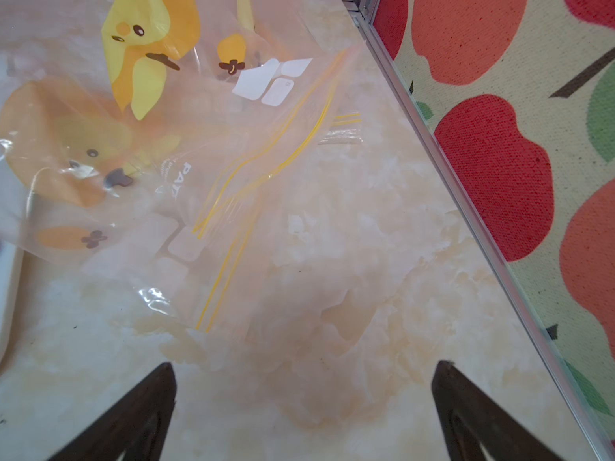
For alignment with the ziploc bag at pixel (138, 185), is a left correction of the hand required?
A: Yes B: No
A

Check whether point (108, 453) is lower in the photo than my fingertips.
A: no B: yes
B

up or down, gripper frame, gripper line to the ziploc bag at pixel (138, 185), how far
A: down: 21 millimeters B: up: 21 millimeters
B

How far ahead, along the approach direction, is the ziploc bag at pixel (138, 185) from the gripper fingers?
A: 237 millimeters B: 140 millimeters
B

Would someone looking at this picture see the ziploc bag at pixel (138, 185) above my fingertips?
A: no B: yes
B

